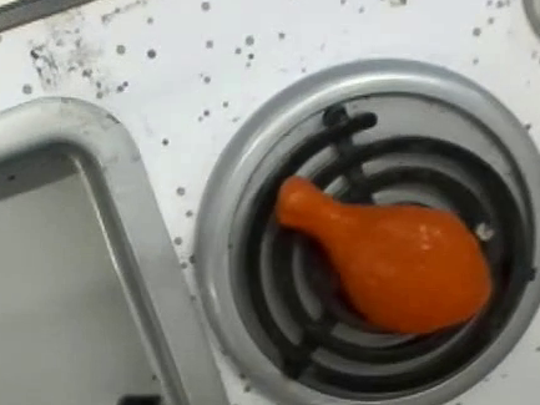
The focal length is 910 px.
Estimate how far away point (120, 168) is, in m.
0.301
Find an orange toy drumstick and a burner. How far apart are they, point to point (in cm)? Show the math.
Orange toy drumstick: at (409, 266), depth ≈ 30.5 cm
Burner: at (423, 165), depth ≈ 31.6 cm
Offset in the image plane ≈ 3.6 cm
Depth offset = 31.6 − 30.5 = 1.1 cm
Straight-line distance = √(offset in the image plane² + depth offset²) = √(3.6² + 1.1²) = 3.8 cm
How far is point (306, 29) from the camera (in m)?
0.298
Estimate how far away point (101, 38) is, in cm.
29.5
